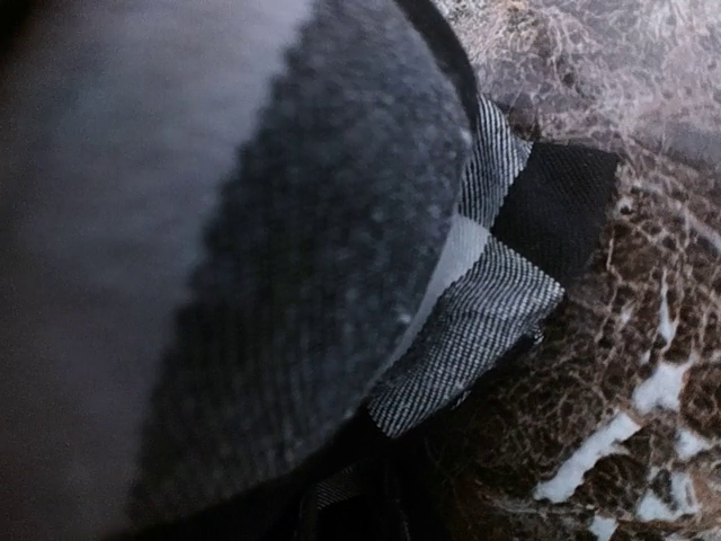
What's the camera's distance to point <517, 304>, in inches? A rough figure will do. roughly 3 in
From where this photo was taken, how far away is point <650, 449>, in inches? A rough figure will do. roughly 2 in
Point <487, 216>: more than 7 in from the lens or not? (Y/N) N
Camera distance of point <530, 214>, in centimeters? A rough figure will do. roughly 8 cm
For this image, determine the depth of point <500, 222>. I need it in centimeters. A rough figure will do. roughly 8 cm
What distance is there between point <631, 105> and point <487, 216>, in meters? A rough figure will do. roughly 0.04 m
